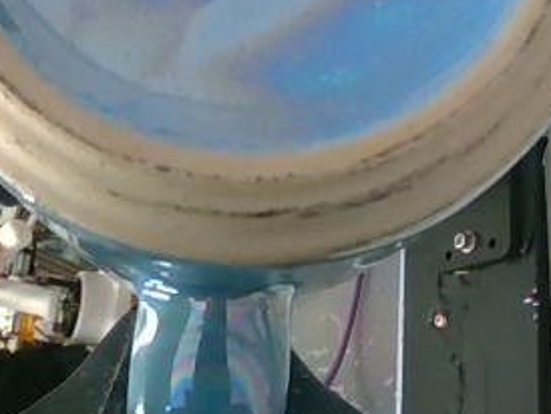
Between pixel (x=155, y=216) and pixel (x=513, y=272), the one lying at greater depth is pixel (x=513, y=272).
The actual distance between pixel (x=457, y=378) and pixel (x=190, y=346) is close to 42.4 centimeters.
Of pixel (x=457, y=378) and pixel (x=190, y=346), the one sitting further away is pixel (x=457, y=378).
